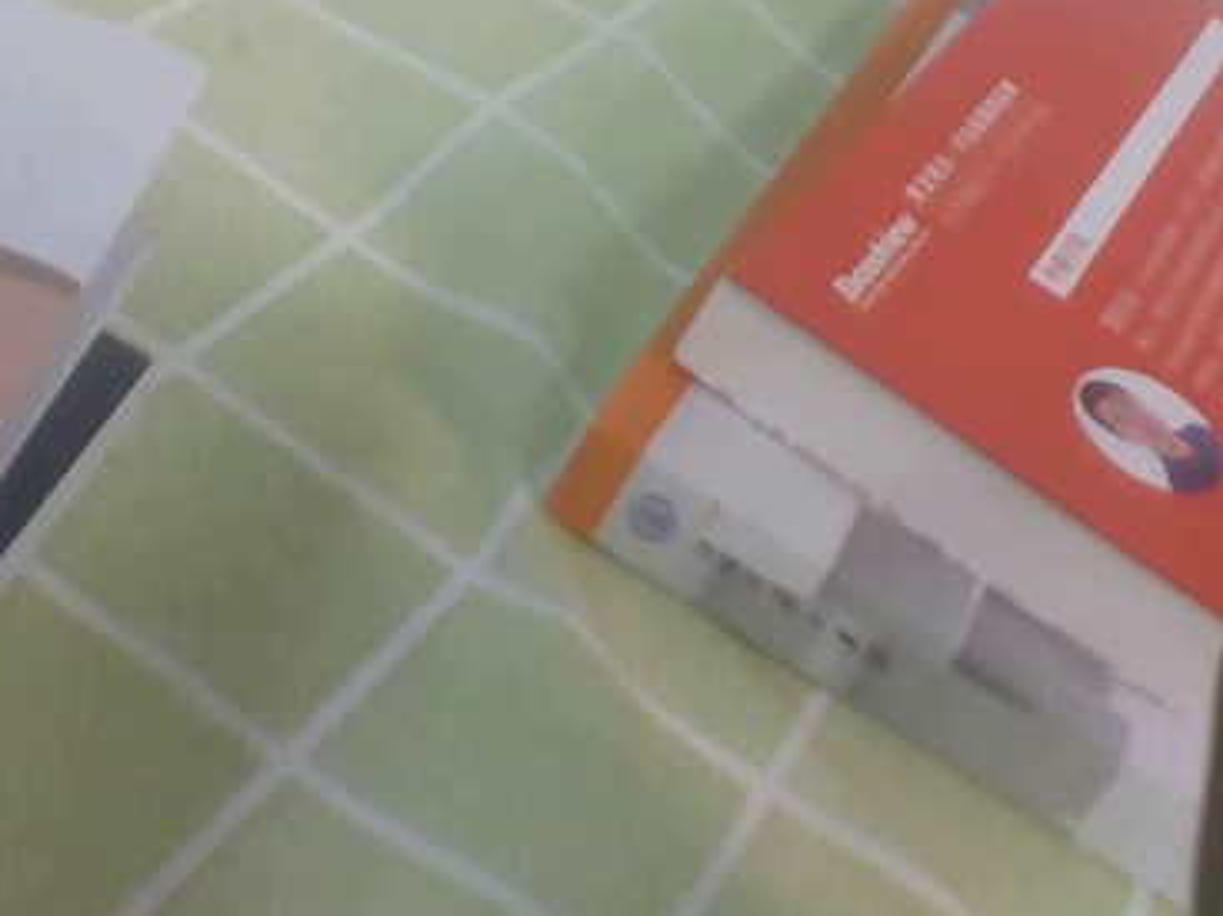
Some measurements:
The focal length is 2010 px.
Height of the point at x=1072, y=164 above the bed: 3 cm.
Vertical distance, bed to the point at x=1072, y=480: 3 cm.
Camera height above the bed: 19 cm.
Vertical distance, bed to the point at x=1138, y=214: 3 cm.
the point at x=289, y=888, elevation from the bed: 0 cm.
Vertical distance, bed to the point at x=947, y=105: 3 cm.
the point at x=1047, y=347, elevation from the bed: 3 cm.
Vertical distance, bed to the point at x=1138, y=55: 3 cm.
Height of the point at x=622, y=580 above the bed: 0 cm.
